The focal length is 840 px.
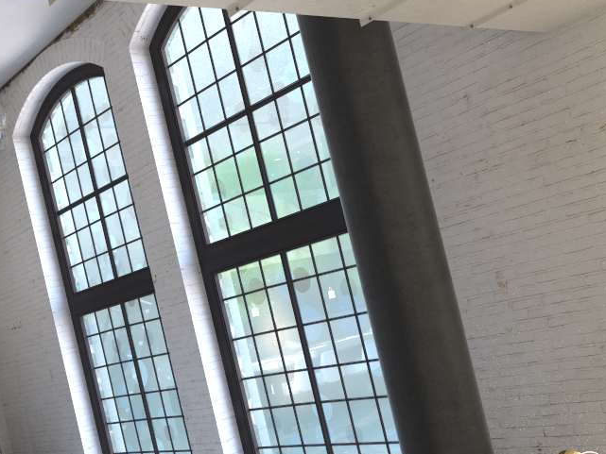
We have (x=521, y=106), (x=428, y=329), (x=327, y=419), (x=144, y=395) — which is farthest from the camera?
(x=144, y=395)

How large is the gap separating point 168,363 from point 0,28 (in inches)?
166

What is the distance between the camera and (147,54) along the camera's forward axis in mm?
9031

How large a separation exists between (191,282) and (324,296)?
1.72 meters

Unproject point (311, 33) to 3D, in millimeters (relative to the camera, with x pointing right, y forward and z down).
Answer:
(44, 5077, -1139)

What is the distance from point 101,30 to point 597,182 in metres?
5.82

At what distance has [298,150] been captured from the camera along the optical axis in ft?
25.3

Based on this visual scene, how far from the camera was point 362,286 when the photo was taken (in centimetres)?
505

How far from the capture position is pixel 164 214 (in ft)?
28.7

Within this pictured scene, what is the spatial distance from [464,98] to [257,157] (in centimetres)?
255

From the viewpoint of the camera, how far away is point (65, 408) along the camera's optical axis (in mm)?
10854

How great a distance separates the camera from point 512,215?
5.88 metres

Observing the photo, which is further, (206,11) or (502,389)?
(206,11)

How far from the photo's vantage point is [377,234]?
4891 millimetres

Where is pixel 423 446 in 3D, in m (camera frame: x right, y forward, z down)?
(0.69, 4.80, 1.26)

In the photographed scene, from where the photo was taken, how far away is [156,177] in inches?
346

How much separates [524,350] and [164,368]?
16.2ft

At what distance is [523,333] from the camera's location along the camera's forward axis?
5908 millimetres

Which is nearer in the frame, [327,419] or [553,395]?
[553,395]

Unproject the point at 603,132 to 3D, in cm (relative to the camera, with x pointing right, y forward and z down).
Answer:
(184, 539, -57)

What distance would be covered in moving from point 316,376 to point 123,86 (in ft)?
12.3

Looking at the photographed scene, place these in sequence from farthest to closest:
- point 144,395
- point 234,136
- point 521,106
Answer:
point 144,395
point 234,136
point 521,106

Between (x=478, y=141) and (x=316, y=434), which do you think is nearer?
(x=478, y=141)
